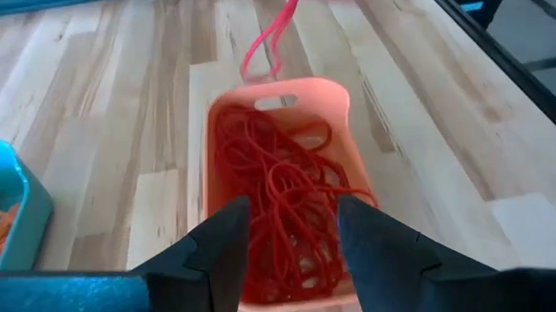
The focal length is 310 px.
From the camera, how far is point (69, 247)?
8.86 inches

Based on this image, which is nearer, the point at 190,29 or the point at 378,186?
the point at 378,186

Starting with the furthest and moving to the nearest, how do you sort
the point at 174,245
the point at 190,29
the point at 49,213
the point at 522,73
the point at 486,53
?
the point at 190,29
the point at 486,53
the point at 522,73
the point at 49,213
the point at 174,245

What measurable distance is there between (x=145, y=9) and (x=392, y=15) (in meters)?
0.337

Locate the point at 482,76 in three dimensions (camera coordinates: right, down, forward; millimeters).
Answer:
(200, -78, 306)

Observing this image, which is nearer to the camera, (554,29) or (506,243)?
(506,243)

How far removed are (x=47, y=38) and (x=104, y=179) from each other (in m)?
0.285

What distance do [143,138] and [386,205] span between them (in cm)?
22.1

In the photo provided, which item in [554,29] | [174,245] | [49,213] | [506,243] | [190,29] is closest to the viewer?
[174,245]

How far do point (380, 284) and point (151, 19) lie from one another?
451 mm

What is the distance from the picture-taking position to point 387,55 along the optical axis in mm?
334

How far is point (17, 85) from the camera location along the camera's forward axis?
35.0 cm

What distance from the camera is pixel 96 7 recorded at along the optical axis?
45.0 cm

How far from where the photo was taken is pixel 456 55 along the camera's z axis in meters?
0.327

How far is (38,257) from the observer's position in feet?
0.729

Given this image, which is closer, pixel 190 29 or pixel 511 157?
pixel 511 157

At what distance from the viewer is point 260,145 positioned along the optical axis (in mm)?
236

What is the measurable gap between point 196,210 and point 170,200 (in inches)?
0.97

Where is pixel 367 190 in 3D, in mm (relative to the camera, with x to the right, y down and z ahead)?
(58, 22, 199)

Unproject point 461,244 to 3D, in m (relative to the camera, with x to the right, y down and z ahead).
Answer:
(0.124, 0.060, 0.210)

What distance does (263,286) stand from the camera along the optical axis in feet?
0.587

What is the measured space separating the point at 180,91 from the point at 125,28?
6.74 inches

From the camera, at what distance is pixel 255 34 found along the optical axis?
0.376 meters
